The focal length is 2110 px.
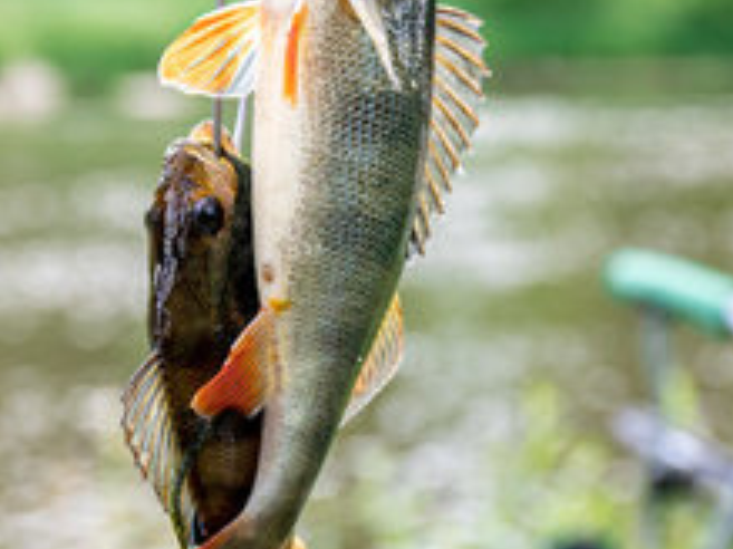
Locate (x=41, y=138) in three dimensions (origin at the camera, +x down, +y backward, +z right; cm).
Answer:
(-134, -2085, -321)

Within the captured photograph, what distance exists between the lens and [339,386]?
78 centimetres

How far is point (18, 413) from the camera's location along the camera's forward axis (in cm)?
1048

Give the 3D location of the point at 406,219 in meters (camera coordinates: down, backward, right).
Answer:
(-0.02, -0.78, 0.01)

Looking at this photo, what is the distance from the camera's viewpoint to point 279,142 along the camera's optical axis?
0.77 meters

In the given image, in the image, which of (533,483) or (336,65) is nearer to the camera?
(336,65)

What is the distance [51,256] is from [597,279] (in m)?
3.73

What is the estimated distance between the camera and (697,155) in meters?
18.8

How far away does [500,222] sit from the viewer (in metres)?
15.7

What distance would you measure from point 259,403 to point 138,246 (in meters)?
14.2

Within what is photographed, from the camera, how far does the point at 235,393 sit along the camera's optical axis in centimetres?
78

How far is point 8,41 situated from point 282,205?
25359 mm

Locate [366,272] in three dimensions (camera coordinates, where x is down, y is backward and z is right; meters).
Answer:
(0.00, -0.77, 0.00)

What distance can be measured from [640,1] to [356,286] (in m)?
29.4

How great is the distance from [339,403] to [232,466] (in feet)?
0.18

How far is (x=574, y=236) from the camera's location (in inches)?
594

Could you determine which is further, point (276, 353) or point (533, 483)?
point (533, 483)

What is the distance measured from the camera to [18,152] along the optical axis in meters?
19.8

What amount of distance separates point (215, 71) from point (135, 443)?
146mm

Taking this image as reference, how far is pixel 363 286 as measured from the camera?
2.54 feet
